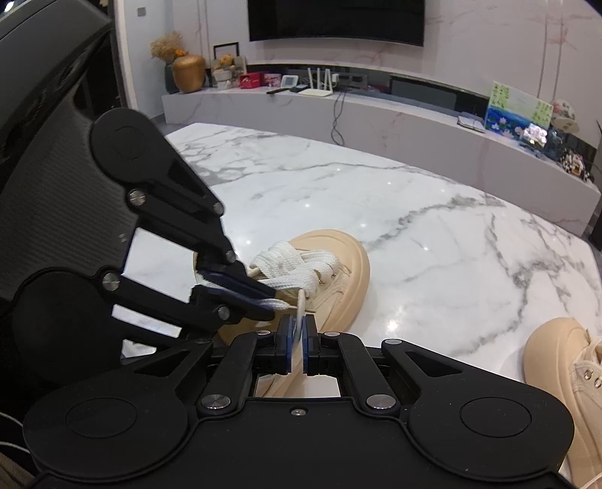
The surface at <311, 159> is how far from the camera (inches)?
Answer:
approx. 21.8in
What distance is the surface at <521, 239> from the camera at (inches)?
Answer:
approx. 14.2in
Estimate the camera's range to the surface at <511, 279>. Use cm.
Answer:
approx. 29.9cm
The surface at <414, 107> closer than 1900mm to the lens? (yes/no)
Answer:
yes
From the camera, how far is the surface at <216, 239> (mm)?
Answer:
approx. 143mm
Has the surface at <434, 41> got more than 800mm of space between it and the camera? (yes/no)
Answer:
yes
